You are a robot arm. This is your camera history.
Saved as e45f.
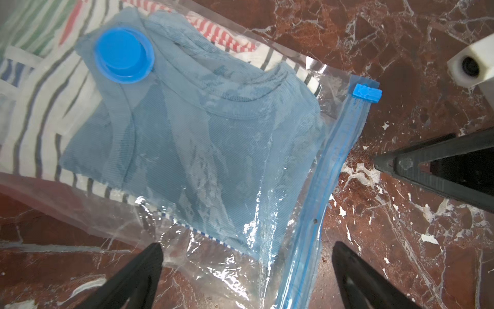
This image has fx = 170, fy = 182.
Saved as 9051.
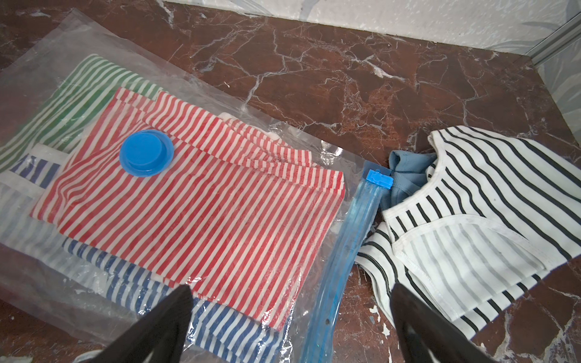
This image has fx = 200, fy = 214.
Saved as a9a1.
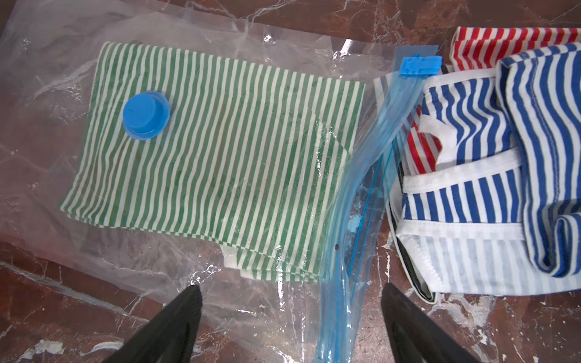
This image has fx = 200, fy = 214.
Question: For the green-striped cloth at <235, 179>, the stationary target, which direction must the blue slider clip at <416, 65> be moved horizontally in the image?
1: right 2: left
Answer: 2

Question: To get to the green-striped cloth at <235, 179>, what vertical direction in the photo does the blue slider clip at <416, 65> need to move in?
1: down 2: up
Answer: 1

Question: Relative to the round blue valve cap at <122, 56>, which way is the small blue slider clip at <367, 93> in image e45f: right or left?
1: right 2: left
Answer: 1

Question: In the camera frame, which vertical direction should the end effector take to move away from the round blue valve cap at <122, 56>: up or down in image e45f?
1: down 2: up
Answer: 1

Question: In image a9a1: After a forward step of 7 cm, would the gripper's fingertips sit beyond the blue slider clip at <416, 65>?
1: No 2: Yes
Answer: 1

